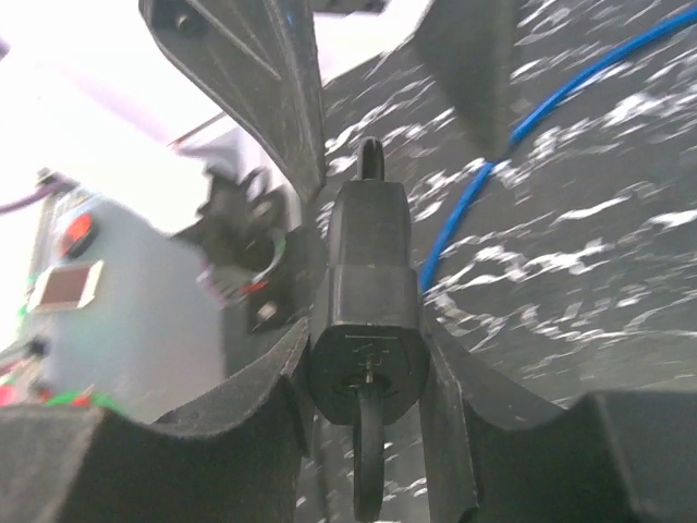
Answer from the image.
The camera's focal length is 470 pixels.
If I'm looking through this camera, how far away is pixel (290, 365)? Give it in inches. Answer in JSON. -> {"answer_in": 4.0}
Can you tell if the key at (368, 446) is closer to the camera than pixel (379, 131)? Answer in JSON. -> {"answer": true}
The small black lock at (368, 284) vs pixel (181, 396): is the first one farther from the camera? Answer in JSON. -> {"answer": false}
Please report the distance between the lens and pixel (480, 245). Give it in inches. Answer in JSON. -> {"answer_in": 18.5}
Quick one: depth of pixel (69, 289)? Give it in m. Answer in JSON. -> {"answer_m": 0.819}
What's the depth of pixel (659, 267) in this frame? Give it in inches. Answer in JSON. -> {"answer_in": 14.9}
